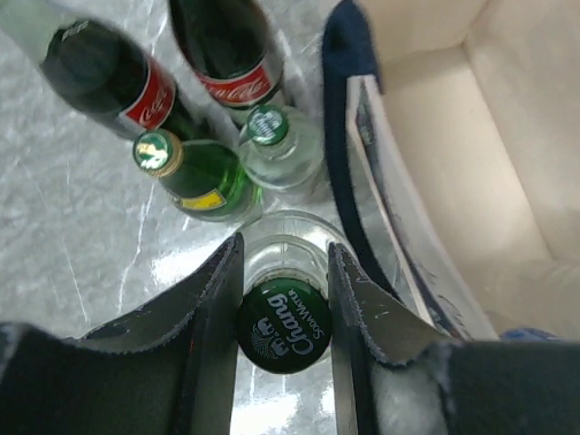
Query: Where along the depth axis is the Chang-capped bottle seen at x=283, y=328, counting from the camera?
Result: About 3.2 in.
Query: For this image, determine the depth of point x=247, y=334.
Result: About 3.0 in.
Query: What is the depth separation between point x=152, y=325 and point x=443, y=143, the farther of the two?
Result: About 14.0 in.
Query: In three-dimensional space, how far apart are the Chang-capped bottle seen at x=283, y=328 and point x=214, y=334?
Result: About 0.5 in.
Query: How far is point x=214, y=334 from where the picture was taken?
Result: About 3.0 in.
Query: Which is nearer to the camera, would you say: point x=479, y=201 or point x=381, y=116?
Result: Point x=381, y=116.
